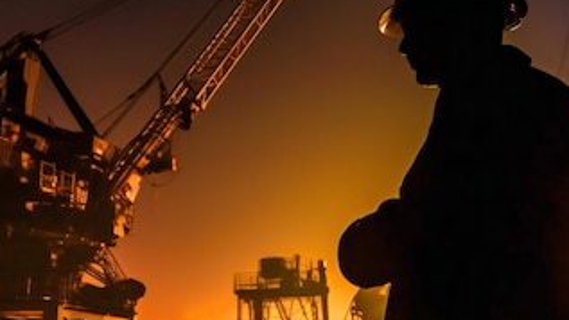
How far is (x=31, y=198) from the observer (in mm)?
22530

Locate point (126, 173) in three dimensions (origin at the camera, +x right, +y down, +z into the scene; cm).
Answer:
(-689, 60, 2816)

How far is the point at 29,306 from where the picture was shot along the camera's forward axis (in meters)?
21.9

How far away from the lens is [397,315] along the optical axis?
1.80 m

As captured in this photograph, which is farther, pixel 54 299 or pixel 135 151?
pixel 135 151

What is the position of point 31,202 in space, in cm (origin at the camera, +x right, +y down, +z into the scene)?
(-891, 149, 2255)

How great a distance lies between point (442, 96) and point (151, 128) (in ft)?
97.9

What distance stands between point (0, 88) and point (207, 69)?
11125mm

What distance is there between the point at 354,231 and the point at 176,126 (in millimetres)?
30720

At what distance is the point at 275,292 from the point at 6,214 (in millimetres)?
19069

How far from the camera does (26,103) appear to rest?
27.0 metres

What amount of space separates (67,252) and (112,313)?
3151 millimetres

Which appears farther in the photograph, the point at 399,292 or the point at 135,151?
the point at 135,151

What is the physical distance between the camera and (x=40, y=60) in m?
29.1

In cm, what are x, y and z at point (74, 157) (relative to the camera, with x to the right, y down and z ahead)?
(-858, -10, 2637)

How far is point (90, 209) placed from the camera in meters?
25.8

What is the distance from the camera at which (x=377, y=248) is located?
1846 millimetres

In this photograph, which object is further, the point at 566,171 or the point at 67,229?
the point at 67,229

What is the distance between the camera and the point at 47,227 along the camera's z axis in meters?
23.8

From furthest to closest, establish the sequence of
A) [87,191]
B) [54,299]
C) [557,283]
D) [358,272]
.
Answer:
[87,191], [54,299], [358,272], [557,283]

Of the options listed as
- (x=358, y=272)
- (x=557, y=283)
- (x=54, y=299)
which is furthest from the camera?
(x=54, y=299)

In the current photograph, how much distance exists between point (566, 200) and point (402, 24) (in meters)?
0.74

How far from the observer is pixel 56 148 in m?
26.1
